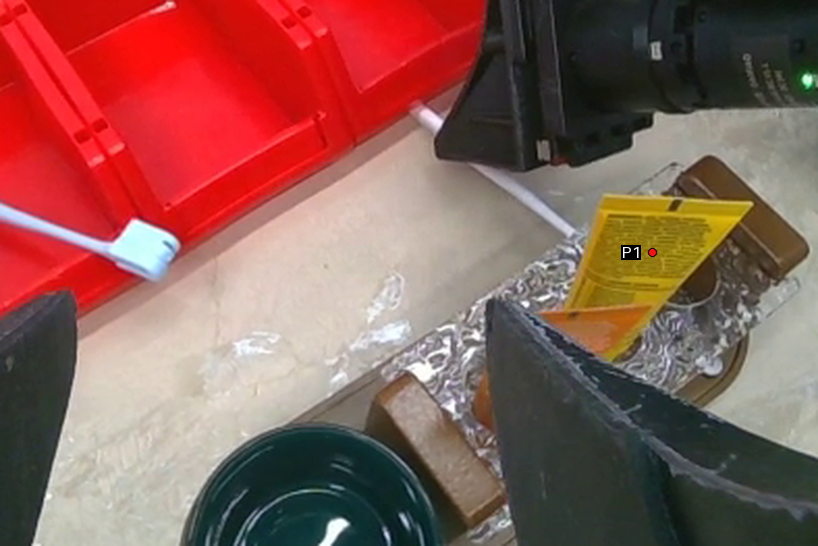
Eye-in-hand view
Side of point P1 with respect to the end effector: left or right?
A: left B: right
B
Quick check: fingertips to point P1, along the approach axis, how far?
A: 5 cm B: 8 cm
B
